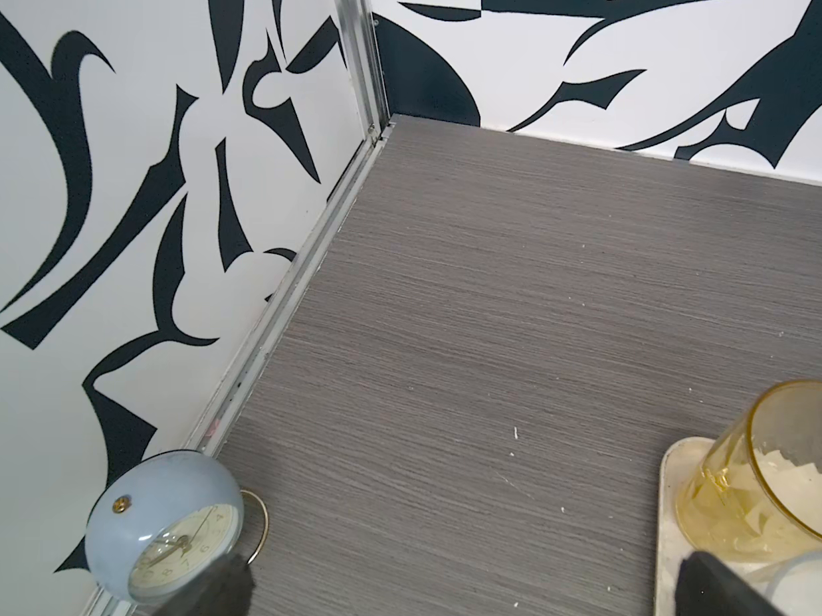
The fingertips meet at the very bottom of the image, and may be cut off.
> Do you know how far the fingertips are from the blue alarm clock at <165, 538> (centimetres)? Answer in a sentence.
Measured at the fingertips, my distance to the blue alarm clock at <165, 538> is 26.1 cm.
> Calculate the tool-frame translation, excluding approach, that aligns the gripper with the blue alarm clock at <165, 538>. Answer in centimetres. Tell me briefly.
Shift 17.6 cm left and 14.3 cm down.
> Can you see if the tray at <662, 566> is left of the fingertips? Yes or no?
no
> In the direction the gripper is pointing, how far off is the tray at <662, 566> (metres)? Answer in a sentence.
Looking down the gripper's axis, the fingertips are behind the tray at <662, 566> by 0.152 m.
